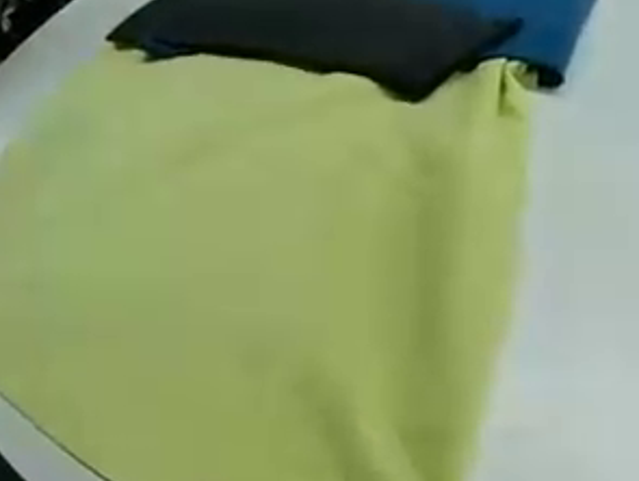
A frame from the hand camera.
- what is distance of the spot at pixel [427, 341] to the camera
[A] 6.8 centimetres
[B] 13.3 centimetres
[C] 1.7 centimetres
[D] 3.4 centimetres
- B
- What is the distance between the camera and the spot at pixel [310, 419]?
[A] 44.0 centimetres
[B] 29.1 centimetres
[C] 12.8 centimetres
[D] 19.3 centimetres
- C
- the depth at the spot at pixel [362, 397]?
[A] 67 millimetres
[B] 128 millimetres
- B
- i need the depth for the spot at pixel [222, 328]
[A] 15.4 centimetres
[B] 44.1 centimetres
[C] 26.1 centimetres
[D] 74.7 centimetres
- A
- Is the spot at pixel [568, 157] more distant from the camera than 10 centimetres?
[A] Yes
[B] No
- A
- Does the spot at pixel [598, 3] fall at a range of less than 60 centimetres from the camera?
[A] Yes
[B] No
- A
